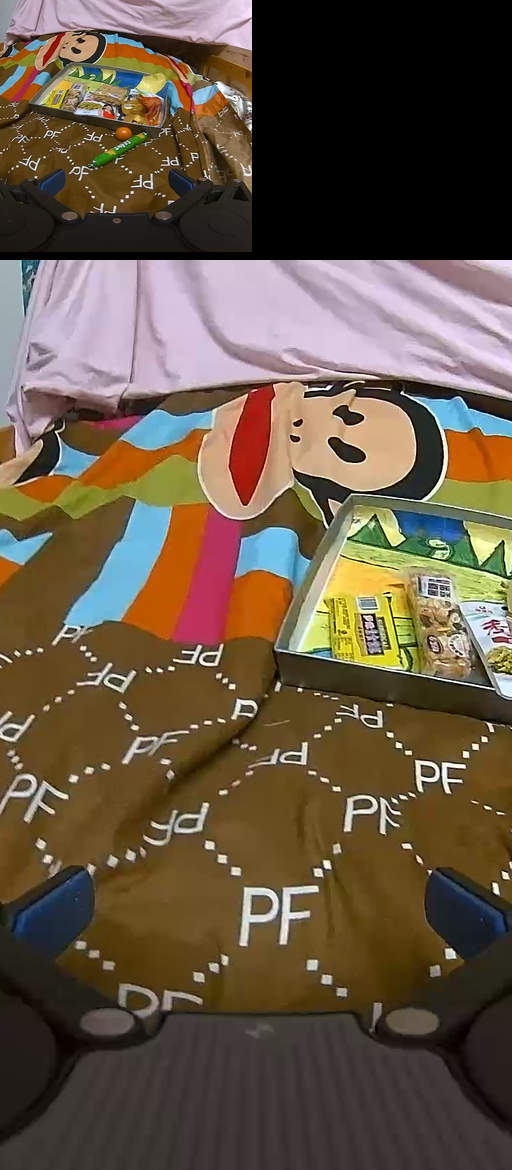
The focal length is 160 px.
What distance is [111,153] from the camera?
26.1 centimetres

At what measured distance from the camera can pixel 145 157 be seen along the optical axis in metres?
0.27

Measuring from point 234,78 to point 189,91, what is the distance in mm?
183

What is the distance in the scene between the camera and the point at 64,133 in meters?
0.33

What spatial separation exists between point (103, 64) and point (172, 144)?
403mm

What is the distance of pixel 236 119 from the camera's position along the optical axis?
278mm

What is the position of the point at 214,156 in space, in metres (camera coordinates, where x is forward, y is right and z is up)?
(0.241, 0.152, -0.051)

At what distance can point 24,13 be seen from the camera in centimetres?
62.0

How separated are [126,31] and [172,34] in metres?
0.20

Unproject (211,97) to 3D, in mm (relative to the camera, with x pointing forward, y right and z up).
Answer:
(411, 248, 84)

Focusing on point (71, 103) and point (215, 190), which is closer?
point (215, 190)

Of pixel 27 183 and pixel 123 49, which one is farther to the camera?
pixel 123 49

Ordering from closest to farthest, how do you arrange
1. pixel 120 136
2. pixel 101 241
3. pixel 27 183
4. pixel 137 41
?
1. pixel 101 241
2. pixel 27 183
3. pixel 120 136
4. pixel 137 41

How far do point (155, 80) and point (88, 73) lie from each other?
0.24 m

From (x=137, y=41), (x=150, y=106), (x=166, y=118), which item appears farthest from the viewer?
(x=137, y=41)

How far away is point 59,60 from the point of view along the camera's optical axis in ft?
1.78

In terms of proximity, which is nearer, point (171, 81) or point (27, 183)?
point (27, 183)

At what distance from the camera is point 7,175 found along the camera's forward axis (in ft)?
0.64

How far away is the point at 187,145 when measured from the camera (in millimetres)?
286

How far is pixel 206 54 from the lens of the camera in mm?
637

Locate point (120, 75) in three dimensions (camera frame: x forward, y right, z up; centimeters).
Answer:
(52.9, -1.7, 17.3)

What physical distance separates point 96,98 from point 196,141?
0.26 meters

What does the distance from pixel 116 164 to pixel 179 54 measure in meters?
0.77
